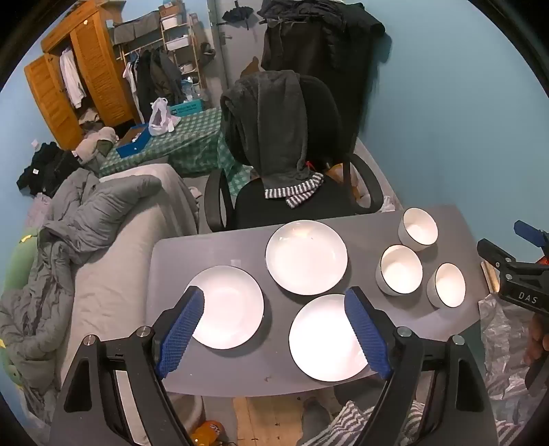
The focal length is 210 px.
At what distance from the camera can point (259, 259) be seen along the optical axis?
1.495 feet

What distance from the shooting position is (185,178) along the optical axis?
1.504 meters

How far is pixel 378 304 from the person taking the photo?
0.390 meters

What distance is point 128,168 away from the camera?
1.245 meters

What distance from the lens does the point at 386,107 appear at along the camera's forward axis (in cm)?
74.3

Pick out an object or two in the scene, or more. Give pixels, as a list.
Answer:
- grey quilt (89,219)

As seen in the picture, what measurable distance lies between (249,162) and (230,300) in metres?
0.564

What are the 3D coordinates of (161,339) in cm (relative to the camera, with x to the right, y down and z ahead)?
(-4.7, 4.4, 7.0)

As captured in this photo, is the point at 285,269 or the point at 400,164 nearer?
the point at 285,269

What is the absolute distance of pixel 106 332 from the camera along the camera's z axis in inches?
21.36

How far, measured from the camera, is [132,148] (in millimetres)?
1187

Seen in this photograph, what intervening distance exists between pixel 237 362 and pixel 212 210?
1.410 ft

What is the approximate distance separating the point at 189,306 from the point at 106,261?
0.927 m

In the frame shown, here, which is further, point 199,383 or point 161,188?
point 161,188

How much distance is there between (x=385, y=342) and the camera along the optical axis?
0.070 metres

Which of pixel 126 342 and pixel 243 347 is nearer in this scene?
pixel 126 342

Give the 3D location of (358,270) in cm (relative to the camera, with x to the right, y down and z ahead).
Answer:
(18.8, 8.5, 43.6)

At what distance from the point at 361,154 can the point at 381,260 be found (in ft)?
3.126
